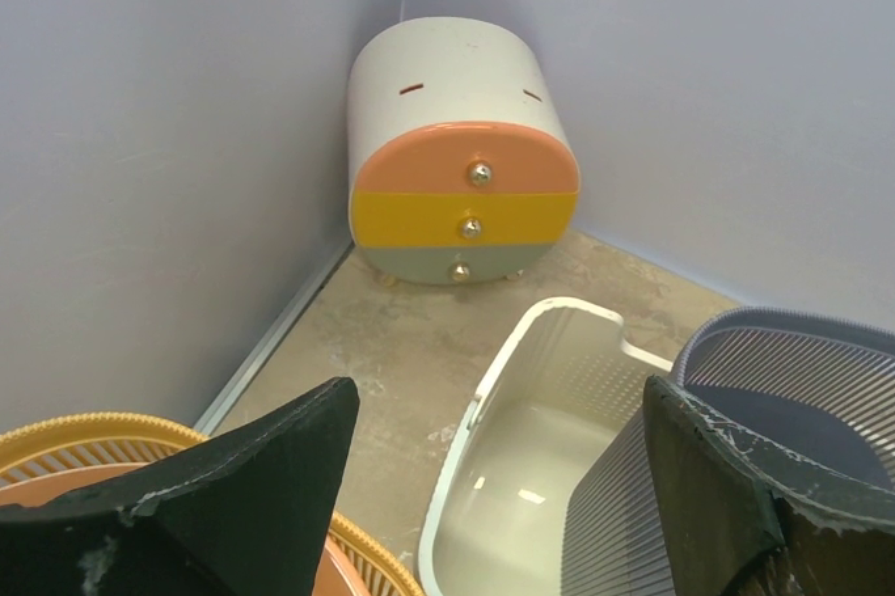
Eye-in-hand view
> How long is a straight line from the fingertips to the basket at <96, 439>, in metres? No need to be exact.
0.22 metres in a straight line.
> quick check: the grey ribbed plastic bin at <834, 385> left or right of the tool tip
Confirmed: right.
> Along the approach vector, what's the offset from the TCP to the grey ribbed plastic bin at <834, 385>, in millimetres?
Estimated 149 millimetres.
